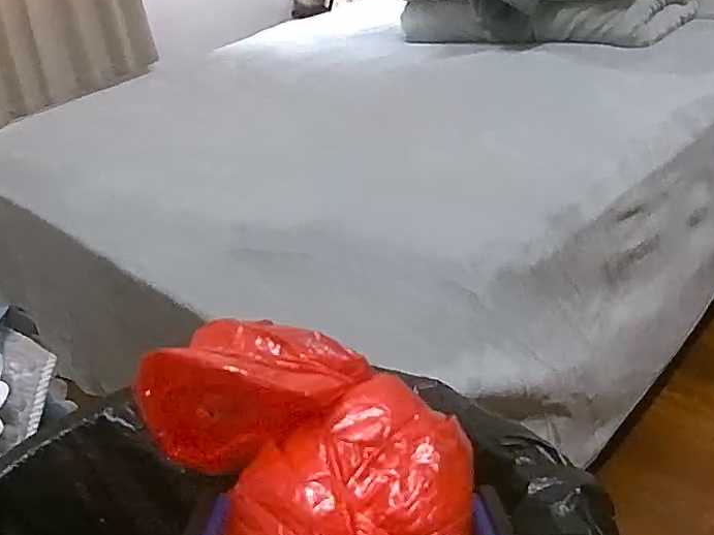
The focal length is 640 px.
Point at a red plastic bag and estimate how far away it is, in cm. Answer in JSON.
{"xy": [348, 534], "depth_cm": 10.3}
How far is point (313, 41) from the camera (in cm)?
166.1
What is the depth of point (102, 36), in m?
2.044
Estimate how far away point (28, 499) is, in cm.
31.4
